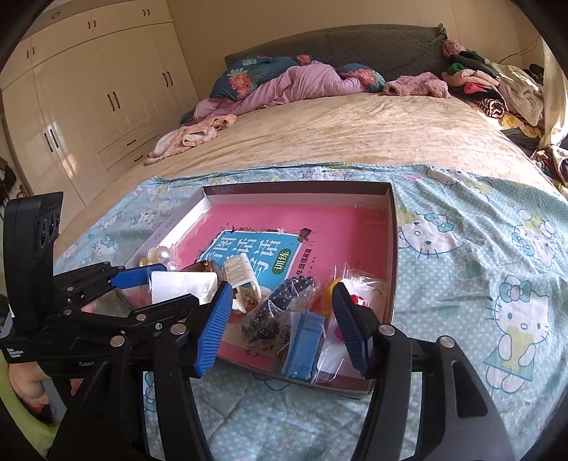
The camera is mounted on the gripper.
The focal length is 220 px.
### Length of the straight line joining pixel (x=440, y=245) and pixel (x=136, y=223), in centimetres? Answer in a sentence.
The estimated distance from pixel (x=136, y=223) to pixel (x=440, y=245) is 54.4 cm.

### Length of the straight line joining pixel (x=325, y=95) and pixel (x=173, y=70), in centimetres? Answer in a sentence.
The estimated distance from pixel (x=173, y=70) to pixel (x=325, y=95) is 216.4 cm.

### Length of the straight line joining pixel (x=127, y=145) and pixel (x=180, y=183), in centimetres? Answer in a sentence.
The estimated distance from pixel (x=180, y=183) to pixel (x=127, y=145) is 198.7 cm.

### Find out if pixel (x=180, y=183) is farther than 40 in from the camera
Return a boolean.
False

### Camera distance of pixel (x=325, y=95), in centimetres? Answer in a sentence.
Measured from the camera, pixel (x=325, y=95) is 116.1 cm away.

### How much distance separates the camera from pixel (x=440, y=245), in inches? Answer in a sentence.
In this image, the depth of pixel (x=440, y=245) is roughly 7.4 in.

